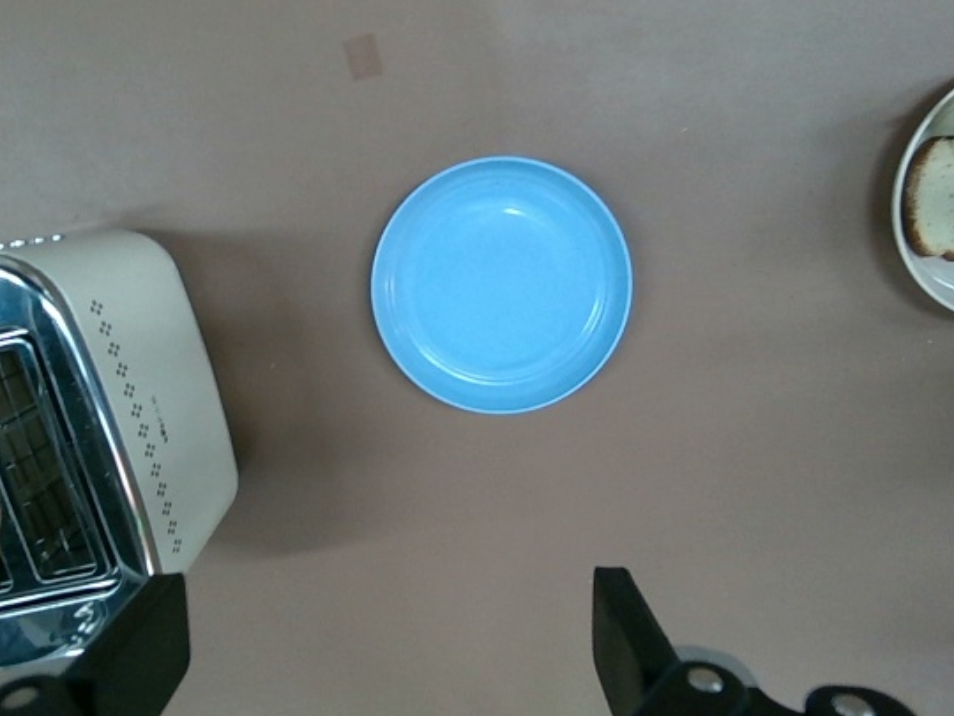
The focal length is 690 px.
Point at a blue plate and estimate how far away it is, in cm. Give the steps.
Location: (500, 281)
Edges: (371, 285), (631, 285)
Size in pixels = 631 − 371 = 260 px
True size ≈ 19.8 cm
Depth = focal length × true size ÷ size in pixels = 690 × 19.8 ÷ 260 = 52.5 cm
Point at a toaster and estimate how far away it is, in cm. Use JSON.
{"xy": [62, 345], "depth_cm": 36.9}
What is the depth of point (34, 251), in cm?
38.8
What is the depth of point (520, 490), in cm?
58.1
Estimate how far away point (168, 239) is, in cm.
53.6
